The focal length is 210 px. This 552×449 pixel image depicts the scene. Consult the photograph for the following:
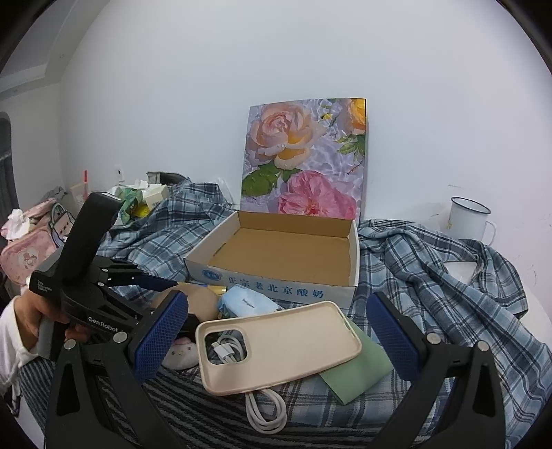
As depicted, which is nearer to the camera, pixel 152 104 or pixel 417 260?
pixel 417 260

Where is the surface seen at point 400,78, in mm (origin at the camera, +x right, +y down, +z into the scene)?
(298, -366, 342)

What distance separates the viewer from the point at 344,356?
0.531 feet

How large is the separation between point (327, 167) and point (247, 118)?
0.283 metres

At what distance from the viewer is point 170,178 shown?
2.168 feet

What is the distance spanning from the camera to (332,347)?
17.2 centimetres

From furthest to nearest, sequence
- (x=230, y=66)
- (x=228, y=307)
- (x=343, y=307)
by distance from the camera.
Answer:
(x=230, y=66)
(x=343, y=307)
(x=228, y=307)

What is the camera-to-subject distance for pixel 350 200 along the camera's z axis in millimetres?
418

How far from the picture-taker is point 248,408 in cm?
12.3

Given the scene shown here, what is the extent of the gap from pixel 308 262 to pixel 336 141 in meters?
0.268

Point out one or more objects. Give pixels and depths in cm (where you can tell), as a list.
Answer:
- small white plush (180, 352): 16.4 cm
- beige phone case (282, 338): 18.1 cm
- floral board (303, 155): 45.1 cm
- toy (201, 298): 21.9 cm
- green card (362, 373): 14.9 cm
- enamel mug (469, 217)

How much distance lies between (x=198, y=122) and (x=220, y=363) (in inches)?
26.64

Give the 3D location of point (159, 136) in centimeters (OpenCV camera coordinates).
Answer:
(-45.9, -37.3, 68.7)

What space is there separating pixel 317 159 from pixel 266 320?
1.172 ft

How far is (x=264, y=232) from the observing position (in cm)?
43.0

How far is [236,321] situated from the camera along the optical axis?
0.619ft

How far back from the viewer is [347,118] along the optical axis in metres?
0.393

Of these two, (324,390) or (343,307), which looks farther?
(343,307)
